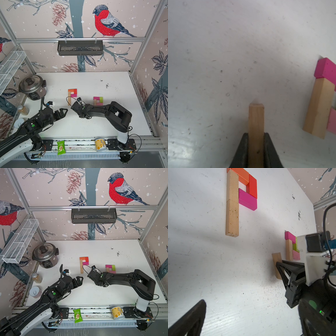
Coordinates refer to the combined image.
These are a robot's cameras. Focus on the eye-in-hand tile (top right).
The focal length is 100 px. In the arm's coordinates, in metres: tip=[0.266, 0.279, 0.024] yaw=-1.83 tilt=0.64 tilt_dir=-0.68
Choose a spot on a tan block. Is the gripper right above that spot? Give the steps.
Tan block: at (256, 117)
Spot straight below the gripper: (256, 138)
Error right in the picture ≈ -0.002 m
Error up in the picture ≈ 0.020 m
Picture right, in the arm's axes = (cos(yaw), sin(yaw)) = (cos(-1.83), sin(-1.83)) = (-0.256, -0.967)
Picture up, in the arm's axes = (-sin(yaw), cos(yaw)) = (0.967, -0.256)
Move = error right * picture right + error up * picture up = -0.002 * (-0.256, -0.967) + 0.020 * (0.967, -0.256) = (0.020, -0.003) m
Goal = tip + move = (0.266, 0.279) + (0.020, -0.003) = (0.286, 0.276) m
Length of the move = sqrt(0.020^2 + (-0.003)^2) = 0.02022 m
Lined up (within 0.02 m)? 0.02022 >= 0.02, so no
